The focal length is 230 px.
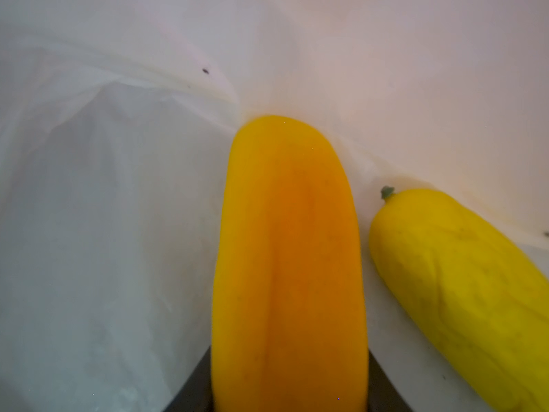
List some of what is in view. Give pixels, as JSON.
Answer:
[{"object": "green stem", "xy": [387, 193]}, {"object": "orange-yellow oblong toy fruit", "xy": [288, 250]}]

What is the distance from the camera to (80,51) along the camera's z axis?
133 millimetres

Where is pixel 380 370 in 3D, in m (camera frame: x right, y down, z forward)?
(0.030, 0.043, 0.064)

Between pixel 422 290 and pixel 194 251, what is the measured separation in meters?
0.100

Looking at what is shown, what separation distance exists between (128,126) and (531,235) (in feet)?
0.773

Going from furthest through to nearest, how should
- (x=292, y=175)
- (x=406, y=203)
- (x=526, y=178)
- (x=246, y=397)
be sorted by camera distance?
(x=526, y=178) > (x=406, y=203) > (x=292, y=175) > (x=246, y=397)

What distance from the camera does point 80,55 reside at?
133 mm

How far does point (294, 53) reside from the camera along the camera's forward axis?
14.8cm

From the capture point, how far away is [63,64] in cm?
13.0

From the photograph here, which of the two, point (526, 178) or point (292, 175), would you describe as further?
point (526, 178)

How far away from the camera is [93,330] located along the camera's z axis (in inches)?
3.86

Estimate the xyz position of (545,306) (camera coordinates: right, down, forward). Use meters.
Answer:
(0.094, 0.033, 0.076)

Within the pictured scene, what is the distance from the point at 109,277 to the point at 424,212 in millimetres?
140

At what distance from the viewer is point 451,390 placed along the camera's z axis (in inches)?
4.07

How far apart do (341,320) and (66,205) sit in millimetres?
125

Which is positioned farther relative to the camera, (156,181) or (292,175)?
(156,181)

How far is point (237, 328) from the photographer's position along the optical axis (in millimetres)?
64

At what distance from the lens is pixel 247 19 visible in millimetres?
151
